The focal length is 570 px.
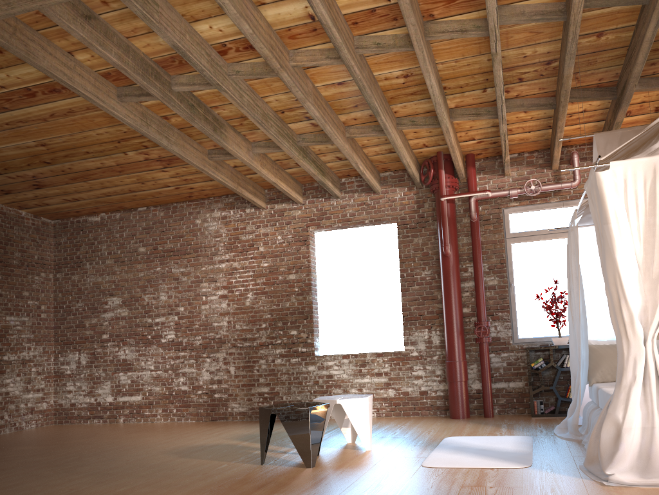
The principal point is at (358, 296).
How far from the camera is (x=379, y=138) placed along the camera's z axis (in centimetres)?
679

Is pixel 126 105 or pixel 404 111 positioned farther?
pixel 404 111

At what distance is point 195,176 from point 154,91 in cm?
285

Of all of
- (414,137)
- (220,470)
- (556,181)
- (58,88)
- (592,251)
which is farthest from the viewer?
(556,181)

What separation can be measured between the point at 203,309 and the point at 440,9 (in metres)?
5.64

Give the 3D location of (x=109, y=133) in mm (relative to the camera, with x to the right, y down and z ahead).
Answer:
(-2781, -1826, 6345)

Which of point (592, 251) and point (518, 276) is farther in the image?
point (518, 276)

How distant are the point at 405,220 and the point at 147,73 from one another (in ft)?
12.9

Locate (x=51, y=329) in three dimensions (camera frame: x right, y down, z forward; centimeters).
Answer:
(-503, 53, 932)

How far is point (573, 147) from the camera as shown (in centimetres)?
726

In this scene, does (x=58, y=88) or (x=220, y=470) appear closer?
(x=220, y=470)

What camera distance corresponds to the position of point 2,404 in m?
8.34

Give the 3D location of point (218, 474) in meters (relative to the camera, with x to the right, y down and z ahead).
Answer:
(-1.11, 1.43, 4.57)

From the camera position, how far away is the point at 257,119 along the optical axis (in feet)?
18.3

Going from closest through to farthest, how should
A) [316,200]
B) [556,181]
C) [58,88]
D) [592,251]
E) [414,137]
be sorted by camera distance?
[58,88]
[592,251]
[414,137]
[556,181]
[316,200]

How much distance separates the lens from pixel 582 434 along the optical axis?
522 cm

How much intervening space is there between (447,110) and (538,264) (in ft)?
8.30

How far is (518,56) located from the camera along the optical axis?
515 centimetres

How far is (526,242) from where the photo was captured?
7.42 meters

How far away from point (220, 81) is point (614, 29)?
3383 mm

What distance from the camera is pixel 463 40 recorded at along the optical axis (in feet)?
16.0

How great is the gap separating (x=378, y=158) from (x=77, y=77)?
3675 millimetres

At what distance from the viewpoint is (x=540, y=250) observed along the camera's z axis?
7368 mm
